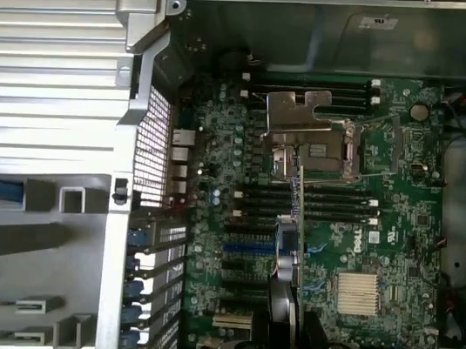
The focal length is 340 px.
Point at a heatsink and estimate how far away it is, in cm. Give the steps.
Pixel: (356, 292)
Edges: (357, 315), (358, 273)
Apparent size = sqrt((358 - 357)^2 + (315 - 273)^2) = 42 px
Real size ≈ 4.6 cm
Depth = focal length * real size / apparent size = 340 * 4.6 / 42 = 37.2 cm
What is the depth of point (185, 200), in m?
0.390
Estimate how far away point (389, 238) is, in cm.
38.4
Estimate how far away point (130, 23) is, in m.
0.263
